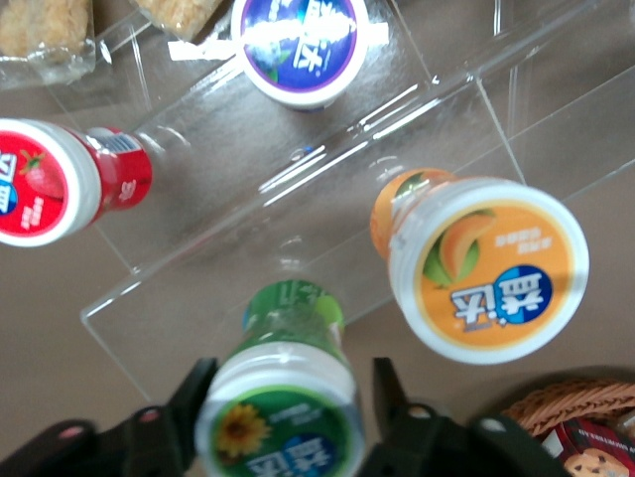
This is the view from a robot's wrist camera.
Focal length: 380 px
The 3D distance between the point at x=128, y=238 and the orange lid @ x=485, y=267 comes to 0.322 metres.
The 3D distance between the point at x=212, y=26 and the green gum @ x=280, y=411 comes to 0.291 metres.
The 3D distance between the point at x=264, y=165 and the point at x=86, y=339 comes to 0.242 metres.
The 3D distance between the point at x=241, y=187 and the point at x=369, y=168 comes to 0.173 metres.
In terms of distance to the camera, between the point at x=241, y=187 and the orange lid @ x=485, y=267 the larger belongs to the point at x=241, y=187.
